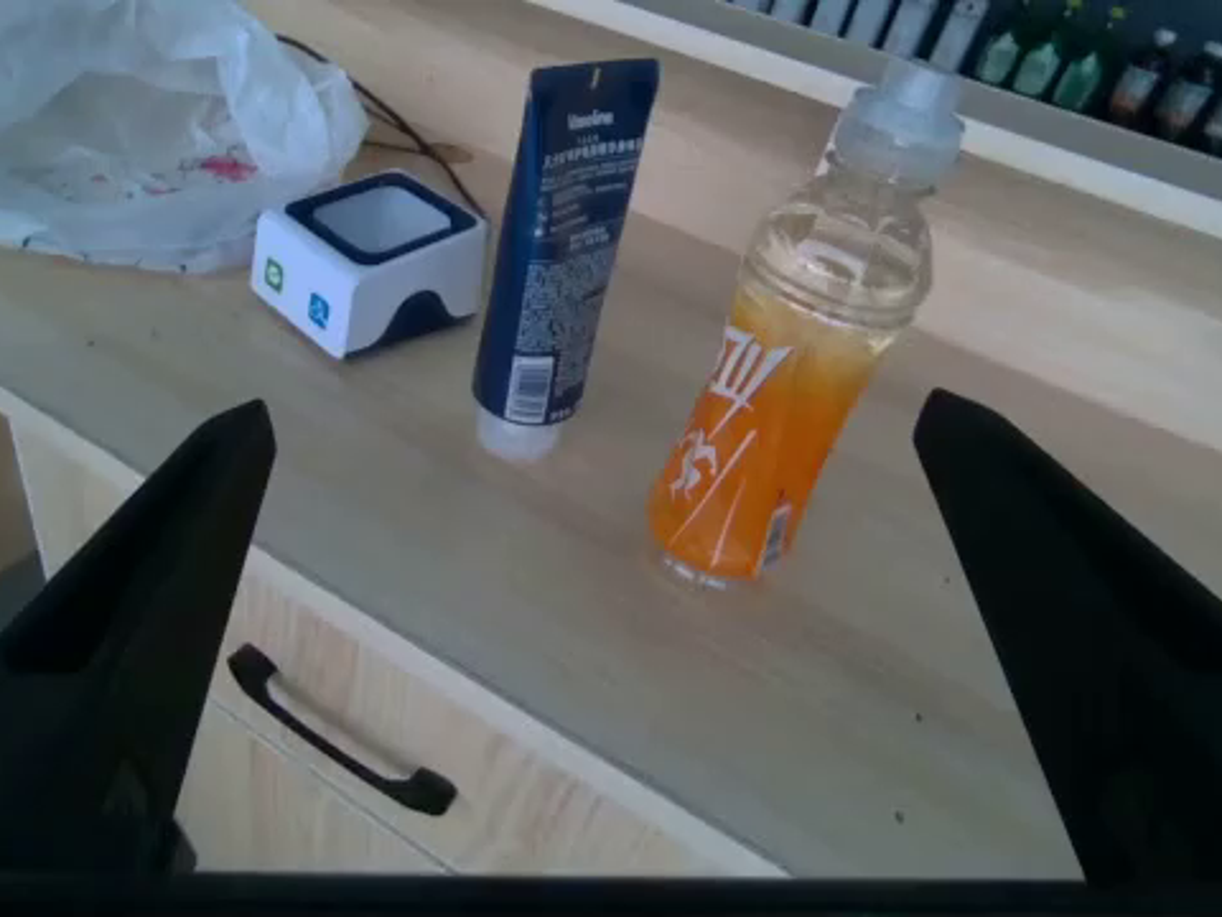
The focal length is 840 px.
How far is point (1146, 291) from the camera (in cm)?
56.2
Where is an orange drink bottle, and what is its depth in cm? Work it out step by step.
Position in the image: (790, 342)
Opposite edges: (671, 565), (946, 77)
Span in the image = √((946 - 671)² + (565 - 77)²) = 560 px
True span ≈ 21.9 cm
Depth = focal length × true span / span in the image = 840 × 21.9 / 560 = 32.9 cm
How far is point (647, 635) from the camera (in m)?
0.381
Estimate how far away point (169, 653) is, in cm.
8.6
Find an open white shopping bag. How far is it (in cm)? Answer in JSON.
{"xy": [85, 128], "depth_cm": 65.7}
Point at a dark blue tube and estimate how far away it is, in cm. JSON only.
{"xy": [561, 240], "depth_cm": 36.7}
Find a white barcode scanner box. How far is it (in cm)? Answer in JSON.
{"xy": [370, 258], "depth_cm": 46.9}
